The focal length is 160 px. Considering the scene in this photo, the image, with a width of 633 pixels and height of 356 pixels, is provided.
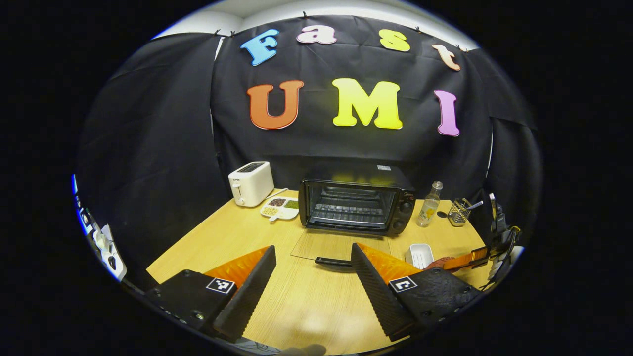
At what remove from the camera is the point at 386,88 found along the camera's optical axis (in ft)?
1.833

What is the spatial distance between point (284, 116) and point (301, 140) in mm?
158

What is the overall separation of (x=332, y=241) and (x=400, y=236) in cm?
22.4

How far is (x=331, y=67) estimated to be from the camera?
1.849ft

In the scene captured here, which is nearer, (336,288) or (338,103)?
(336,288)

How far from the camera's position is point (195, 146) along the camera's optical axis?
0.616 meters

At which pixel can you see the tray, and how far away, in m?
(419,254), 0.328 m

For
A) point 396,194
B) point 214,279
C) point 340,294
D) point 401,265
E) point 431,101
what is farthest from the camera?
point 431,101

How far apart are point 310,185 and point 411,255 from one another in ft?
1.129

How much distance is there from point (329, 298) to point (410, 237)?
330 millimetres

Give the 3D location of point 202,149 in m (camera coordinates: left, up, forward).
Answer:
(0.590, 0.194, 0.659)

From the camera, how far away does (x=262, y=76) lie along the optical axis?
606 mm

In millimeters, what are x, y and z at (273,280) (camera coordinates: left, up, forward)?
(101, -271, 303)

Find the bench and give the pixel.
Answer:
(297, 301)

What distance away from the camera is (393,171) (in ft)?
1.574

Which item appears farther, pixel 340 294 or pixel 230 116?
pixel 230 116

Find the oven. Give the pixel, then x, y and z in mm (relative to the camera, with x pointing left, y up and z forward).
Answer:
(356, 202), at (-148, -86, 539)

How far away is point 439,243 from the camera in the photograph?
35.6cm

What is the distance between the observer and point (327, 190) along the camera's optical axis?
63.1 centimetres

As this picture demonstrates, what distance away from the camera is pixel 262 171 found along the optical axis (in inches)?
25.03
